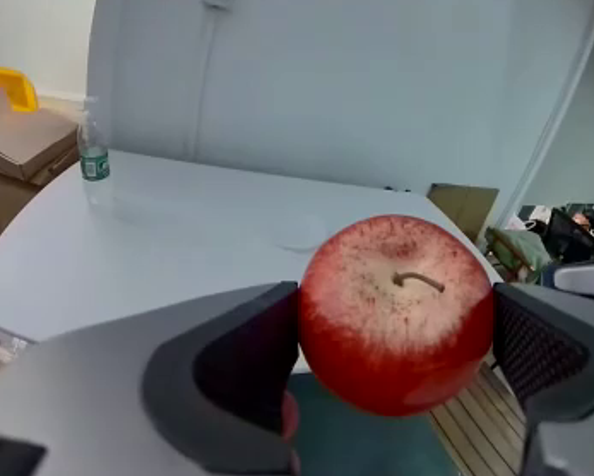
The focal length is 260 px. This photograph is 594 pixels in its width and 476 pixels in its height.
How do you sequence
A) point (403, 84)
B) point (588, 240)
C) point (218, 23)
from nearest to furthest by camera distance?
1. point (218, 23)
2. point (403, 84)
3. point (588, 240)

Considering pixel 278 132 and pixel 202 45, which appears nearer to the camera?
pixel 202 45

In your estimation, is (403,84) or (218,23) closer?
(218,23)

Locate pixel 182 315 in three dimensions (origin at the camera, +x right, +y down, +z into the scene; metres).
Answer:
(-0.032, 0.022, 0.077)

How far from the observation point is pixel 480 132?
96.0 cm

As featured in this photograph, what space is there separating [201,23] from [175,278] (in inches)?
25.35

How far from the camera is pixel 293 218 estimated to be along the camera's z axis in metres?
0.671

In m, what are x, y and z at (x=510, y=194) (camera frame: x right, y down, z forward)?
(1.417, -0.230, 1.329)

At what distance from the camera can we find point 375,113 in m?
0.837

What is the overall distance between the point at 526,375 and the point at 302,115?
34.45 inches

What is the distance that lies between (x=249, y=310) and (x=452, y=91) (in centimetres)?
113.7

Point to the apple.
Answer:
[394,314]

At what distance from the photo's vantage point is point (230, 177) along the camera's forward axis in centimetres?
76.6

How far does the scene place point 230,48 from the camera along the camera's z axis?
0.649 metres

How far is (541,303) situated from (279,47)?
0.849 meters

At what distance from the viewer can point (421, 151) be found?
975 mm

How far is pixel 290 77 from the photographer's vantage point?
72.5 cm

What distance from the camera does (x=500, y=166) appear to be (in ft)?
3.740
